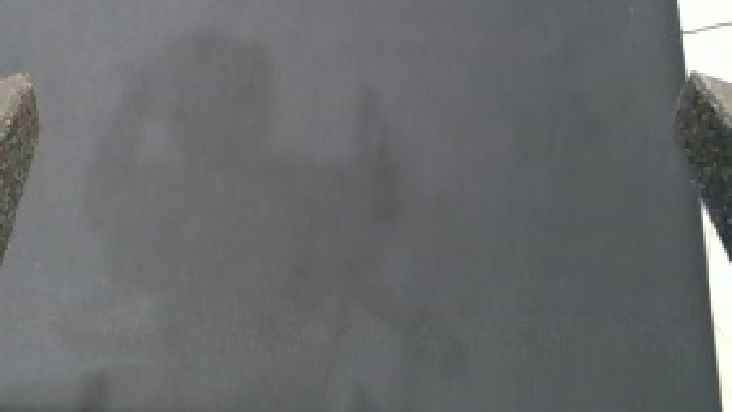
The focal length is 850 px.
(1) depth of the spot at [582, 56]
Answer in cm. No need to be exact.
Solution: 42
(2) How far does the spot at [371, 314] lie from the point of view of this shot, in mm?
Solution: 366
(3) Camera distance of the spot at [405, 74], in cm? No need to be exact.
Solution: 40
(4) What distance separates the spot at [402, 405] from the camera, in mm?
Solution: 361
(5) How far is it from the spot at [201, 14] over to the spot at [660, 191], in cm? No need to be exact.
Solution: 23
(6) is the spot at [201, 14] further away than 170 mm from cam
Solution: Yep
